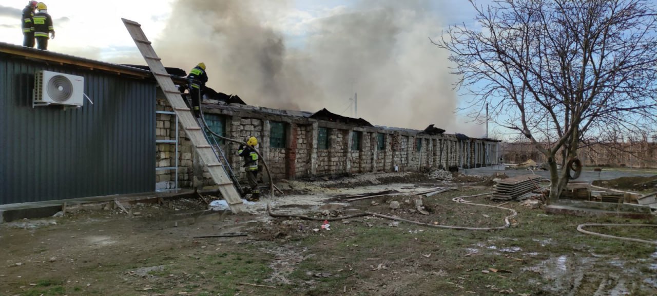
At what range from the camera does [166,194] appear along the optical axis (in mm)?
10047

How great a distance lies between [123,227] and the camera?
288 inches

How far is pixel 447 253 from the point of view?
5.62m

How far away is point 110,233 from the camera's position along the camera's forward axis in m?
6.80

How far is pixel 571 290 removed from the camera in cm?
415

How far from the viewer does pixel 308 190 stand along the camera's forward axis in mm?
14555

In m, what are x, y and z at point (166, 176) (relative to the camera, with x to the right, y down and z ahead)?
(-4.65, 0.82, 11.03)

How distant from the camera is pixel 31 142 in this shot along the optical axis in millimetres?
8070

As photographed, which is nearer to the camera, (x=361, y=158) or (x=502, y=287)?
(x=502, y=287)

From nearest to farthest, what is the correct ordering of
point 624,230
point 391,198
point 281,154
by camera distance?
point 624,230 < point 391,198 < point 281,154

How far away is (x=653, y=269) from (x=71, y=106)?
35.5 feet

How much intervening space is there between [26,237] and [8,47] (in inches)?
148

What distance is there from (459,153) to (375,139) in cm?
1358

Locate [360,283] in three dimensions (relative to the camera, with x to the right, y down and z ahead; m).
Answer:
(0.37, 1.56, 4.40)

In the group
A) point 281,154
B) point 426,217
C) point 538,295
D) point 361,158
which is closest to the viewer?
point 538,295

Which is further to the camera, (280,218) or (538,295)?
(280,218)

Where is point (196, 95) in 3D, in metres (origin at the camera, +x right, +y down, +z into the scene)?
(-3.95, -1.56, 11.49)

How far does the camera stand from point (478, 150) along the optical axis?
36.2 metres

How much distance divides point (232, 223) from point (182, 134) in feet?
15.0

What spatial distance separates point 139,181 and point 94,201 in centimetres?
173

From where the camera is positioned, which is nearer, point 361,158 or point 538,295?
point 538,295

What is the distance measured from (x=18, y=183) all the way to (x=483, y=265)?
892 cm

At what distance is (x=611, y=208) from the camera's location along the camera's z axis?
28.4 feet
